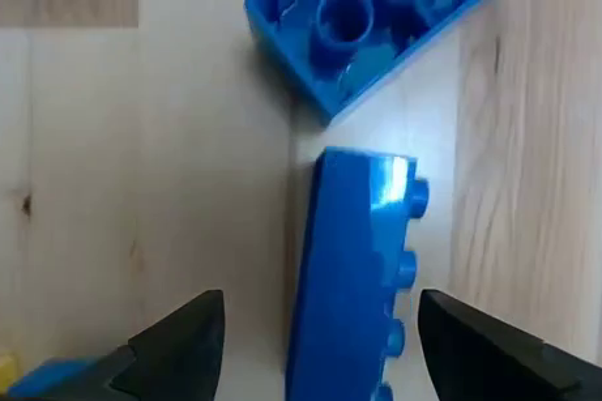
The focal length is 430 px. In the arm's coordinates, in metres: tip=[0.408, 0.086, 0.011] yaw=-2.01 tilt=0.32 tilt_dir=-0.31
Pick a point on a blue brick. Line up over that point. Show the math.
Blue brick: at (353, 301)
Spot straight below the gripper: (321, 309)
Offset right in the picture ~ 0.005 m
Offset up in the picture ~ 0.006 m
Picture right, in the arm's axes = (cos(yaw), sin(yaw)) = (cos(-2.01), sin(-2.01)) = (-0.425, -0.905)
Picture up, in the arm's axes = (-sin(yaw), cos(yaw)) = (0.905, -0.425)
Move = offset right * picture right + offset up * picture up = 0.005 * (-0.425, -0.905) + 0.006 * (0.905, -0.425) = (0.003, -0.007) m
Target = tip + move = (0.408, 0.086) + (0.003, -0.007) = (0.411, 0.079) m
Distance to move = sqrt(0.003**2 + (-0.007)**2) = 0.008 m
Lined up to begin with (within 0.02 m)? 0.008 < 0.02, so yes
